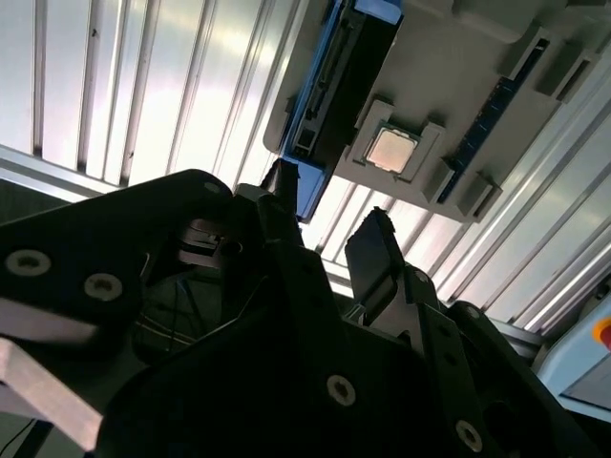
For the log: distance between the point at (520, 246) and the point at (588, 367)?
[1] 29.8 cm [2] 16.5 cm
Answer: [2]
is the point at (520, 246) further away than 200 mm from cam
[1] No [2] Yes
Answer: [2]
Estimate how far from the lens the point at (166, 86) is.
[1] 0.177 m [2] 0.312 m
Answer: [2]
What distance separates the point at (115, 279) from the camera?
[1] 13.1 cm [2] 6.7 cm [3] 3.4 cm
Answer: [2]
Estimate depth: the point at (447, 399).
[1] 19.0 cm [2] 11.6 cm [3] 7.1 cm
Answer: [3]
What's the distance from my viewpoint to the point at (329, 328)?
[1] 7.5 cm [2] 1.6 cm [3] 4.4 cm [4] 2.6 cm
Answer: [1]
